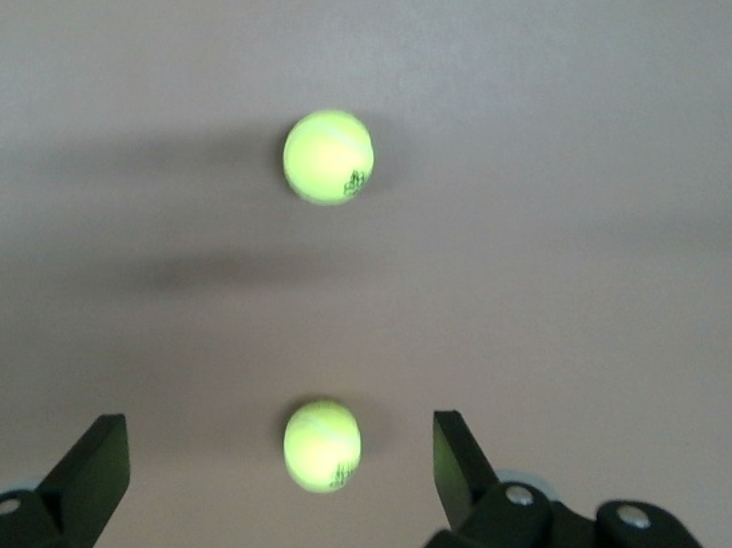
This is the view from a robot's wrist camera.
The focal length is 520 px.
Q: camera image wise should i go up or down to be aiming at the fuzzy yellow-green tennis ball located at column 328, row 157
A: up
Q: Lateral offset, tool tip to the fuzzy yellow-green tennis ball located at column 328, row 157? No need to be exact.
A: right 0.02 meters
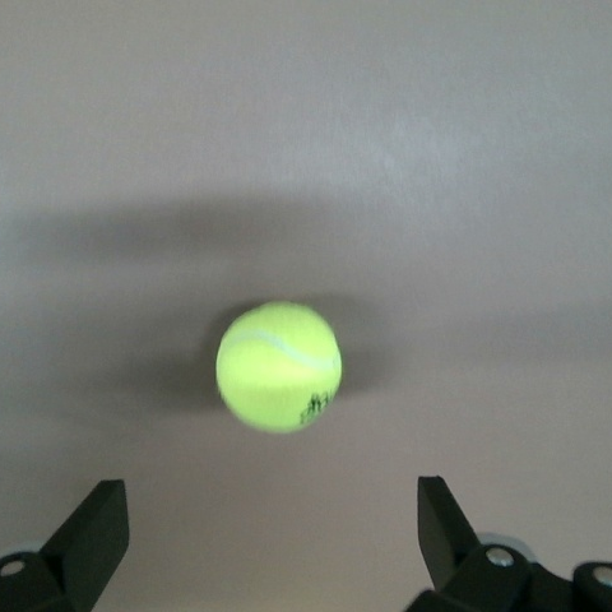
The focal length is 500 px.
Q: camera image wise should i go up or down to be aiming at the fuzzy yellow-green tennis ball
A: up
